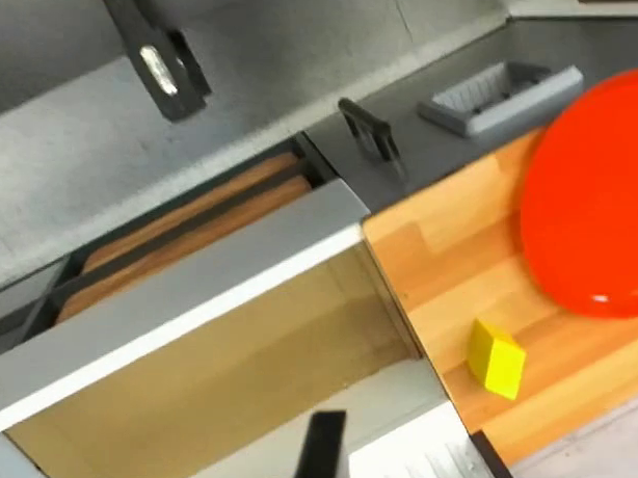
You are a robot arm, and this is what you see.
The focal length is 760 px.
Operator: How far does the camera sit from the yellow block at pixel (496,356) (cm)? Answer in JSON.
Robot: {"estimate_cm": 56.6}
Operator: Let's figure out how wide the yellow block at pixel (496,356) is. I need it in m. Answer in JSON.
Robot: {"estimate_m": 0.044}
